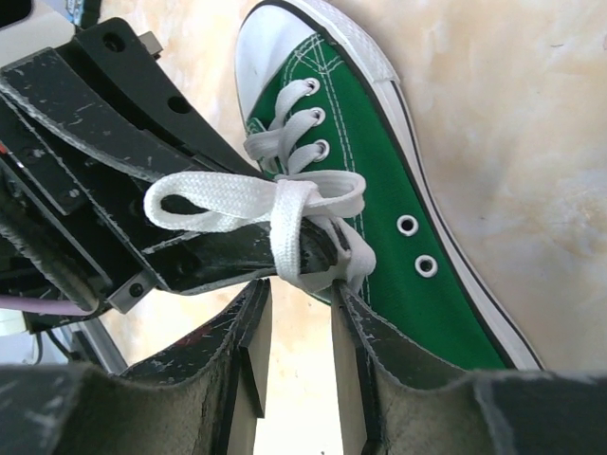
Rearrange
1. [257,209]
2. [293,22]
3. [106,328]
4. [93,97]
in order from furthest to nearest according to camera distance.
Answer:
[106,328], [293,22], [93,97], [257,209]

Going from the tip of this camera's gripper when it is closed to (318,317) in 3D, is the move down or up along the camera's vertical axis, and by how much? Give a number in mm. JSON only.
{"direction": "down", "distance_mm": 34}

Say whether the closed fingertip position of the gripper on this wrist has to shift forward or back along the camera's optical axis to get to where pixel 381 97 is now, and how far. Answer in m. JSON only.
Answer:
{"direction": "forward", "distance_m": 0.035}

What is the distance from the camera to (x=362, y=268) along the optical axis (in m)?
0.145

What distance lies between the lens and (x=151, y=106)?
0.149m

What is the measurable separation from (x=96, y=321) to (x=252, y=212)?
0.519 m

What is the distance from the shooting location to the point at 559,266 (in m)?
0.158

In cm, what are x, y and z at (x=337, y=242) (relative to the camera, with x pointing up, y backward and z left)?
(-0.5, -12.9, -1.1)

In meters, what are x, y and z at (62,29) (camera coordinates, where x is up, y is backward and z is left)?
(0.076, -0.157, 0.093)

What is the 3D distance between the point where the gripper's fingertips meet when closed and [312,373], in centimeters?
13.1

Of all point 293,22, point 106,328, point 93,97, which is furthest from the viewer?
point 106,328

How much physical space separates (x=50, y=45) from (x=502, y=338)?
20.4 centimetres

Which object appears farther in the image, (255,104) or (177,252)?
(255,104)

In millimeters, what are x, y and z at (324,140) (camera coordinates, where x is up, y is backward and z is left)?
(36, -171, -9)

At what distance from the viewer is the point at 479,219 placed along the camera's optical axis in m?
0.180

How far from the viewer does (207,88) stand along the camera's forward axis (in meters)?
0.324

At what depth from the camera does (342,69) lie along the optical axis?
0.185 m

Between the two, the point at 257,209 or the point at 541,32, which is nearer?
the point at 257,209

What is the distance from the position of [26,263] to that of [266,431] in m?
0.193

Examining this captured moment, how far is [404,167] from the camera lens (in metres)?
0.173

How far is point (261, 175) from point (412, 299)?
7.2cm

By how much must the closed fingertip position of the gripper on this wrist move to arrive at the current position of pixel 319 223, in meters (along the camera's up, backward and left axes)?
(0.023, 0.022, -0.007)

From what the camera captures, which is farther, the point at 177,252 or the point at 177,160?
the point at 177,252

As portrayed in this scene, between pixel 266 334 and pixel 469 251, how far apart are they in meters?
0.105

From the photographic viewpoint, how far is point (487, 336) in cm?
15.1

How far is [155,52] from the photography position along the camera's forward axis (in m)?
0.180

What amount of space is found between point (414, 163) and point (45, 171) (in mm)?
146
